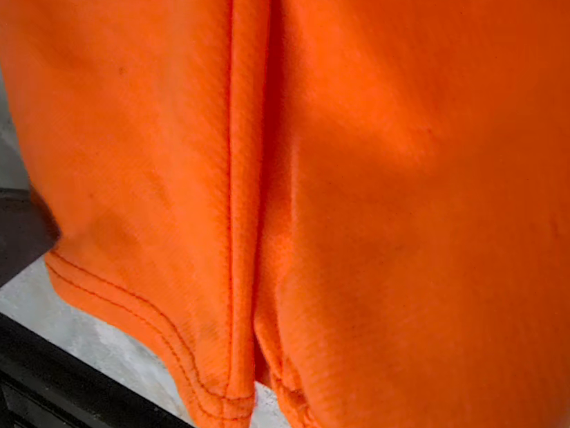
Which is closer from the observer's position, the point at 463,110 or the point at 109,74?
the point at 463,110

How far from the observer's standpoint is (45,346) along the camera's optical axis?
0.272 metres

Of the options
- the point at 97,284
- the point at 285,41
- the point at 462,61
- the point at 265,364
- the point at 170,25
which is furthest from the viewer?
the point at 97,284

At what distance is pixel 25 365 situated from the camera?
280 millimetres

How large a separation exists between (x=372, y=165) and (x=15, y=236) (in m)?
0.155

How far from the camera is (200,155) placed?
126 mm

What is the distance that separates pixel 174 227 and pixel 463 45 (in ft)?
0.325

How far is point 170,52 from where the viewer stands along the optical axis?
128 millimetres

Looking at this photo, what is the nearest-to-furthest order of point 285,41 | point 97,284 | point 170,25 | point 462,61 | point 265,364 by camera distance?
point 462,61 < point 285,41 < point 170,25 < point 265,364 < point 97,284

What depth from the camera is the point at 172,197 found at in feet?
0.483

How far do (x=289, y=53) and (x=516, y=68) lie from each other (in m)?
0.049

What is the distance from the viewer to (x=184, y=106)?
125 mm

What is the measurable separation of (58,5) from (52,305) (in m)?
0.132

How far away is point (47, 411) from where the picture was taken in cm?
28.4

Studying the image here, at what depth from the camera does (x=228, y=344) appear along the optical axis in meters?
0.146

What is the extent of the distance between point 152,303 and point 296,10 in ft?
0.366

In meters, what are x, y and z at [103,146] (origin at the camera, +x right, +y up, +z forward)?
(-0.050, 0.018, 0.168)

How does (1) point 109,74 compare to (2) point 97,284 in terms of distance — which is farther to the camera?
(2) point 97,284

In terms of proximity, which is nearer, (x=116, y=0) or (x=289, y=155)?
(x=289, y=155)

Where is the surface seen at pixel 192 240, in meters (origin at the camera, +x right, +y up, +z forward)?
(-0.023, -0.007, 0.142)

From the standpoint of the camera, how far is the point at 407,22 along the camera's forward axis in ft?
0.292

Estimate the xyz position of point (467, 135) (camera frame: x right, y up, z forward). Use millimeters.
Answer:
(35, 14, 85)
